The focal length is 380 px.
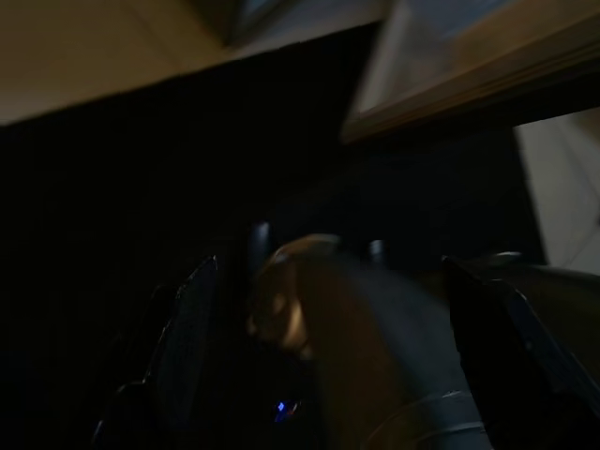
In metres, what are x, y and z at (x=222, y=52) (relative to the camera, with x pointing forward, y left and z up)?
(0.629, 0.131, 0.293)

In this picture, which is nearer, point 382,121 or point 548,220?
point 382,121

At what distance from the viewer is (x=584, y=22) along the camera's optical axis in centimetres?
27.4

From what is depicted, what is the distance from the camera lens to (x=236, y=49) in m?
0.64

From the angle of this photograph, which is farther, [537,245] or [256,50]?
[537,245]

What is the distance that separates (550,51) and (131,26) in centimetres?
57.7

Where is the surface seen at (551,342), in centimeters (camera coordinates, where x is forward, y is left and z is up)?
(6.8, -4.6, -2.1)

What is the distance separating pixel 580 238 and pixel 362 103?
68.5 cm

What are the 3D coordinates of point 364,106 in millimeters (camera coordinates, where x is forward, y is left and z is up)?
(660, -112, 211)

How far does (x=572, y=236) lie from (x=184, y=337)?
1.08m

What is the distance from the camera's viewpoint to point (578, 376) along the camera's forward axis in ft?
0.21

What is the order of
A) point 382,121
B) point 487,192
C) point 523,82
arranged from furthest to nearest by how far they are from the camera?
point 487,192 > point 382,121 > point 523,82

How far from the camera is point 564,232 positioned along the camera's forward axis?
90.3cm

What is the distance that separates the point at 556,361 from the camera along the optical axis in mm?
66

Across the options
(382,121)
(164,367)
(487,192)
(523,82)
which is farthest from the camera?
(487,192)

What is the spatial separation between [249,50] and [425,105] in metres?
0.34

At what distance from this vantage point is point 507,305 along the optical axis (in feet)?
0.26

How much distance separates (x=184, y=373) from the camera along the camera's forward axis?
8.4 centimetres

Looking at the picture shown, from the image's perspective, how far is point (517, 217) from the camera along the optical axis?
0.85 meters

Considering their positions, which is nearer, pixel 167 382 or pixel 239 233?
pixel 167 382

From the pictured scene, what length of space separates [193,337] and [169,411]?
0.02m

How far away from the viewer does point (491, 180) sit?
835 millimetres

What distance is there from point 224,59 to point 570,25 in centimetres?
49.7
